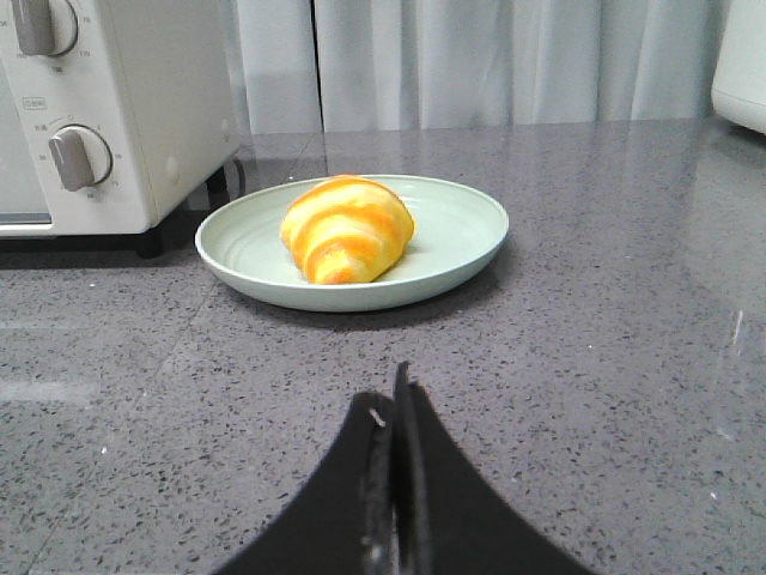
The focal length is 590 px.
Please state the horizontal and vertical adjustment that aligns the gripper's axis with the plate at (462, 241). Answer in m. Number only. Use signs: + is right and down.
[0.051, 0.047]
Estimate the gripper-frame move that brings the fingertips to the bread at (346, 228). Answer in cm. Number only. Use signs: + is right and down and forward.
[-2.3, 2.3, 22.7]
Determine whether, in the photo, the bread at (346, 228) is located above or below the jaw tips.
above
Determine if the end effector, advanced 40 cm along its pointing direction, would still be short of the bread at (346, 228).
nope
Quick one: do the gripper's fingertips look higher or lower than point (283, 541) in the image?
higher
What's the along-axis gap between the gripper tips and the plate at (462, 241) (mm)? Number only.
278
